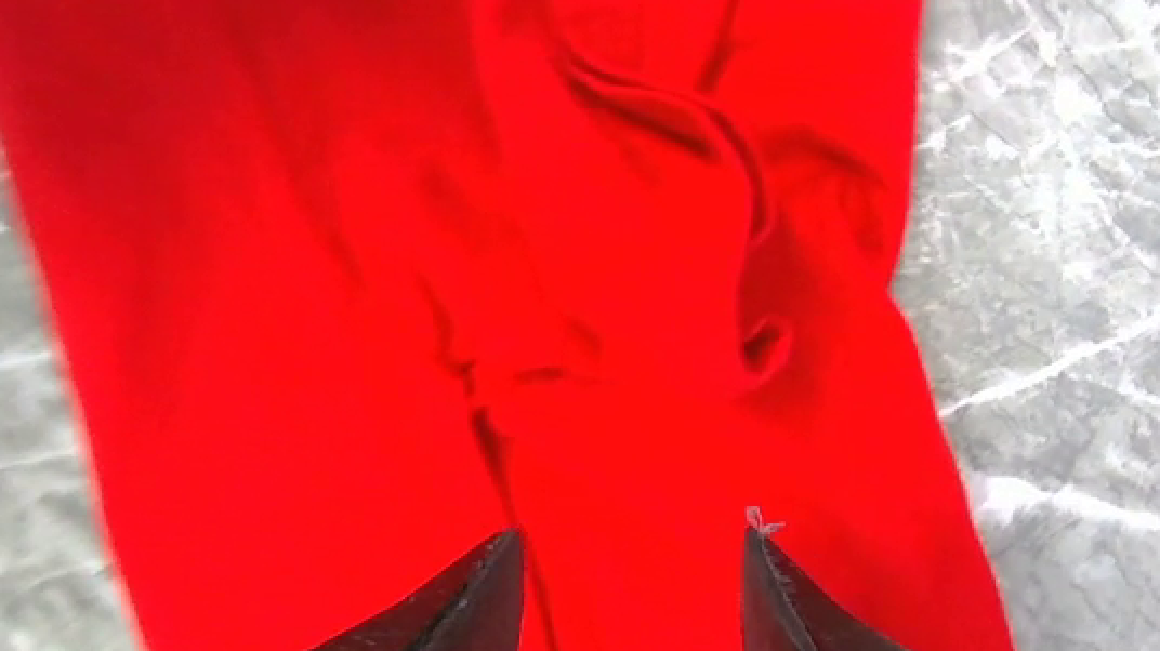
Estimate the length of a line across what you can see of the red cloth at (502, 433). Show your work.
Actual size ≈ 21.9 cm
Edges: (101, 490), (922, 375)
Size in the image = sqrt((922 - 101)^2 + (490 - 375)^2) = 829 px
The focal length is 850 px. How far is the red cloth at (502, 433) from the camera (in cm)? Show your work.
Distance = focal length * actual size / size in the image = 850 * 21.9 / 829 = 22.5 cm
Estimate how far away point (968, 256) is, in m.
0.207
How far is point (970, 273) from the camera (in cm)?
20.8
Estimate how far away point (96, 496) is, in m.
0.233
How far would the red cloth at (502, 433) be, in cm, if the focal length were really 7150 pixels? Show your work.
Distance = focal length * actual size / size in the image = 7150 * 21.9 / 829 = 188.9 cm
